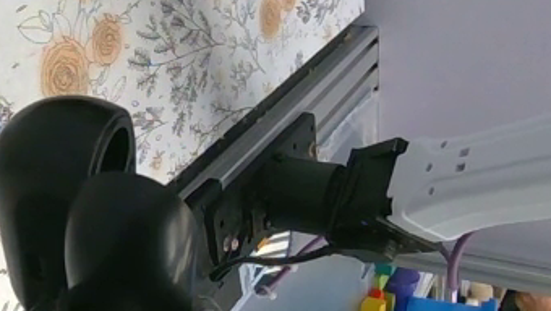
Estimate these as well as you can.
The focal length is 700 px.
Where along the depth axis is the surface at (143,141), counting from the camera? 453 mm
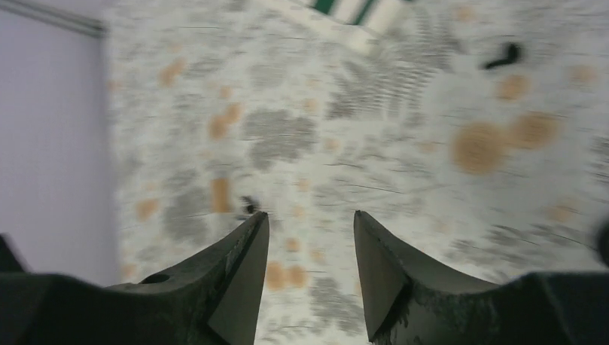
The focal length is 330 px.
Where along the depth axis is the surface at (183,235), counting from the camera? 560 mm
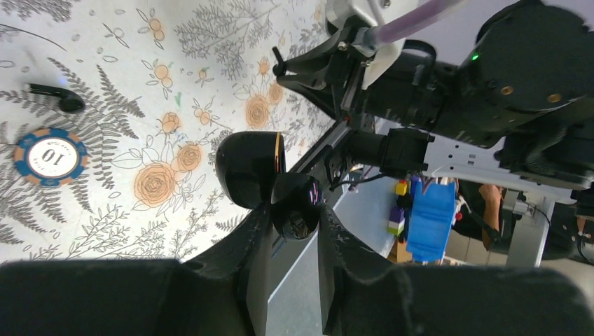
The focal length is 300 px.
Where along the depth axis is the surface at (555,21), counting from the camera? 157 mm
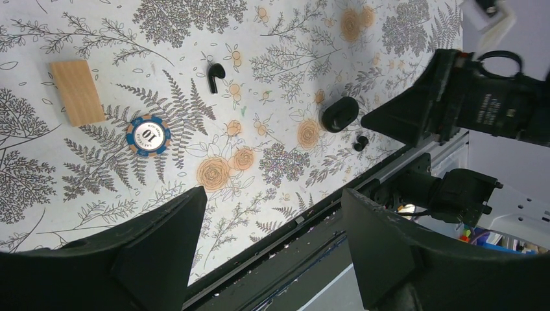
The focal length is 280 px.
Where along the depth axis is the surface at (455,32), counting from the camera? 593 mm
